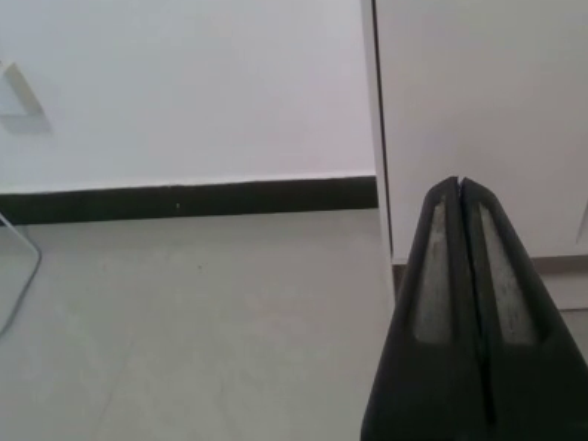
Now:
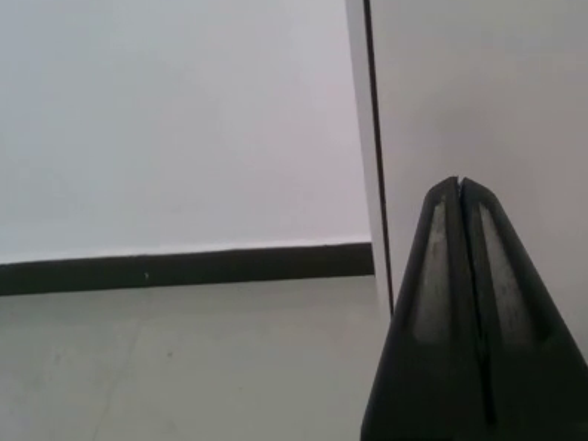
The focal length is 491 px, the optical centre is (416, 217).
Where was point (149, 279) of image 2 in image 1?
[180, 209]
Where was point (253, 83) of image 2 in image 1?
[277, 29]
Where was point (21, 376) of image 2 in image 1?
[76, 282]
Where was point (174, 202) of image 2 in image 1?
[206, 136]
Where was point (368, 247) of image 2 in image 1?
[370, 180]
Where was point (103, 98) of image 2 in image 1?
[154, 41]
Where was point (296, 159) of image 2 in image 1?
[310, 98]
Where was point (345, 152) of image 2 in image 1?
[351, 91]
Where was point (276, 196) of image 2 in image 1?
[293, 132]
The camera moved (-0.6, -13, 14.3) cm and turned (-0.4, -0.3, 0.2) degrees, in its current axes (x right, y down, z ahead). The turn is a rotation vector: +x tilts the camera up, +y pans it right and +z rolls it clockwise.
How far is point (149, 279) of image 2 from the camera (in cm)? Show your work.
In image 1: (180, 209)
Lens distortion: small
With the camera's turn undone = (180, 209) rotated by (0.4, 0.3, -0.2) degrees = (183, 206)
Shift in y = 206 - 279 = -73 px
Pixels from centre = 206 - 217 = -11 px
Depth = (focal length · move down - pixels from centre · move ahead) / shift = (491 · (-13) - (-11) · 14.3) / (-73) = (-6383 - (-157.3)) / (-73) = -6225.7 / (-73) = 85.3 cm
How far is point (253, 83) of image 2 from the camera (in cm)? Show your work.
In image 1: (277, 29)
Lens distortion: small
With the camera's turn undone = (277, 29) rotated by (0.4, 0.3, -0.2) degrees = (279, 26)
Shift in y = 26 - 83 = -57 px
Pixels from centre = 26 - 217 = -191 px
Depth = (focal length · move down - pixels from centre · move ahead) / shift = (491 · (-13) - (-191) · 14.3) / (-57) = (-6383 - (-2731.3)) / (-57) = -3651.7 / (-57) = 64.1 cm
